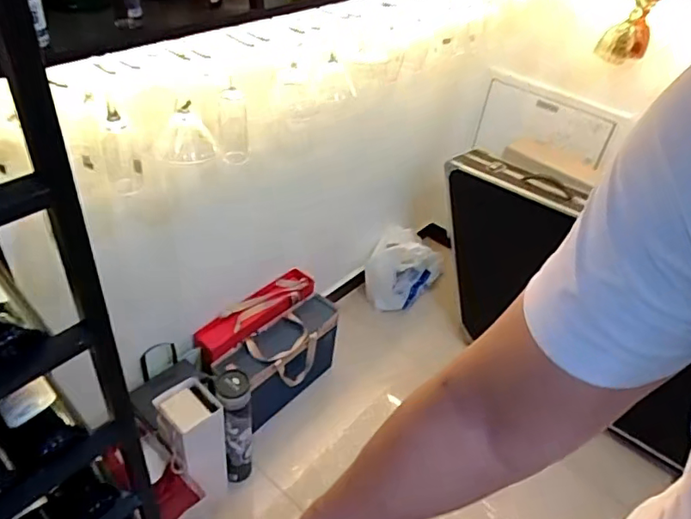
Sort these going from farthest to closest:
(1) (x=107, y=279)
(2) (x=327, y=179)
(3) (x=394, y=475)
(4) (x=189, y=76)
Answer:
(2) (x=327, y=179) > (1) (x=107, y=279) > (4) (x=189, y=76) > (3) (x=394, y=475)

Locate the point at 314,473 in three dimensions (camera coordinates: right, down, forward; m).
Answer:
(-0.145, 0.989, 2.479)

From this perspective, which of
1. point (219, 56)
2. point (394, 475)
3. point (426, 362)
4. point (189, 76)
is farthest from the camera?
point (426, 362)

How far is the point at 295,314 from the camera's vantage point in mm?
1545

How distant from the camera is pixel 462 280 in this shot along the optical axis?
1739 millimetres

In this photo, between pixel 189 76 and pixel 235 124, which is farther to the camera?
pixel 235 124

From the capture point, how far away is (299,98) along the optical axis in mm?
1116

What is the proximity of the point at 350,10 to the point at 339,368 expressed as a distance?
1.316 meters

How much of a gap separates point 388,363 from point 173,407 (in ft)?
3.517

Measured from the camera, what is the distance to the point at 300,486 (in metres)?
2.450

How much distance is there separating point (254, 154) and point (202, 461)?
712 millimetres

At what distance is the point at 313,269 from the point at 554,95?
97.4 centimetres

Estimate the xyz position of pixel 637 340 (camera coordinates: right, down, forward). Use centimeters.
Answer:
(14.8, 4.1, 27.2)

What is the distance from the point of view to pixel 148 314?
59.14 inches

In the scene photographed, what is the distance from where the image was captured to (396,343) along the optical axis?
199.1 cm

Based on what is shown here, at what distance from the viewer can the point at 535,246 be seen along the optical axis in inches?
68.34

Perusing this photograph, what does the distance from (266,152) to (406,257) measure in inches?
29.56

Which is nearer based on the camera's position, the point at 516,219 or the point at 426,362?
the point at 516,219

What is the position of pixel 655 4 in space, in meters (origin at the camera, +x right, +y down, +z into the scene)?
(0.815, -0.671, 1.415)

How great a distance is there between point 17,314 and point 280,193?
0.959 m

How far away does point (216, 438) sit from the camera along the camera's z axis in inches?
48.09

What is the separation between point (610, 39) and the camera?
1.442m

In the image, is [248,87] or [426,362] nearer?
[248,87]
